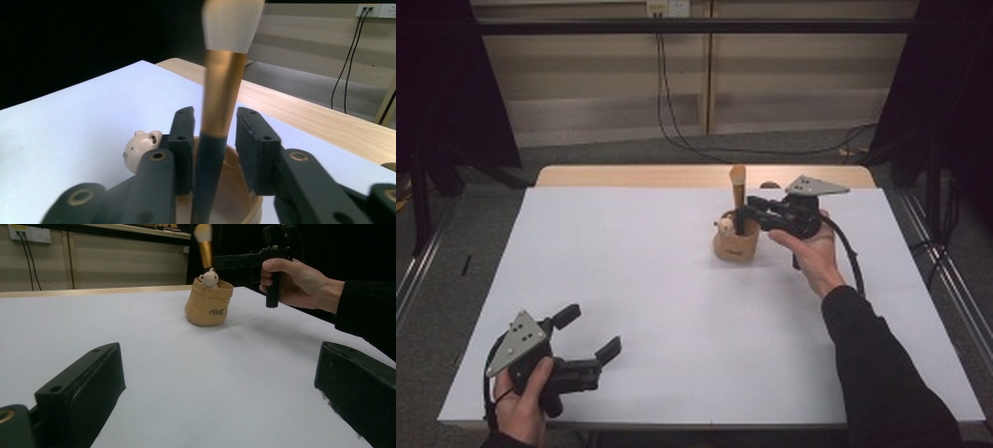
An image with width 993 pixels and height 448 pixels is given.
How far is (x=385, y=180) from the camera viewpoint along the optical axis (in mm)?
184

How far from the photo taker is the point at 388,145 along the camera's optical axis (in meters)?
0.241

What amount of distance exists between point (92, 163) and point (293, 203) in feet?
0.803

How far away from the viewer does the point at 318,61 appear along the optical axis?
1.208 meters

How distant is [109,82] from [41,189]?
0.270 metres

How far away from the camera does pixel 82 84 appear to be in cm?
45.4

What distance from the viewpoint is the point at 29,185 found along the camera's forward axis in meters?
0.227

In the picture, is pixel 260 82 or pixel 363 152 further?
pixel 260 82

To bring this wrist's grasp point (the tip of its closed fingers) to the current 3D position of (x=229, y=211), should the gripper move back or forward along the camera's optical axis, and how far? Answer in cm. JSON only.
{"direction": "forward", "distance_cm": 5.2}

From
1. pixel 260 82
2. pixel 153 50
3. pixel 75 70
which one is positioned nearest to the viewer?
pixel 75 70

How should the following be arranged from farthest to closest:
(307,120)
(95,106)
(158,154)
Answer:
(95,106) > (307,120) > (158,154)

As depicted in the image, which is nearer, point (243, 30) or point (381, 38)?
point (243, 30)

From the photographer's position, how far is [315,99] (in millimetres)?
1417

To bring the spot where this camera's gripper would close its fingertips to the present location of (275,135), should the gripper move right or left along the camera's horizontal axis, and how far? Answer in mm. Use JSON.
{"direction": "right", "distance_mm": 21}

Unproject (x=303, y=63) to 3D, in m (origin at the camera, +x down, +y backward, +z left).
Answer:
(-0.314, -1.281, -0.679)

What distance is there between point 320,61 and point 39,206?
1.402 meters

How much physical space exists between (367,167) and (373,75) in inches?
46.12

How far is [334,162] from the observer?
20.7cm

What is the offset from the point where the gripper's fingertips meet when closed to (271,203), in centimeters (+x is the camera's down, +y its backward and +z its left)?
(7.3, -6.6, -5.6)

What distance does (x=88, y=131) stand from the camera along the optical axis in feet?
0.985

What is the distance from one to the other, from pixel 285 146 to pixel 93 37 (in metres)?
0.699

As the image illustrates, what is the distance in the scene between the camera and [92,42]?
2.240ft

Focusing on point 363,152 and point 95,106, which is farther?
point 95,106

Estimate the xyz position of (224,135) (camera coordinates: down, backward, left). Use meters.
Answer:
(0.011, -0.096, -0.013)

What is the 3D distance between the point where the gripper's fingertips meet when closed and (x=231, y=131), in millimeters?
180

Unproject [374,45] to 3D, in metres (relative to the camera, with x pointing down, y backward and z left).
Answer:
(-0.334, -1.000, -0.879)

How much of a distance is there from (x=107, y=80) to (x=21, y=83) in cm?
29.8
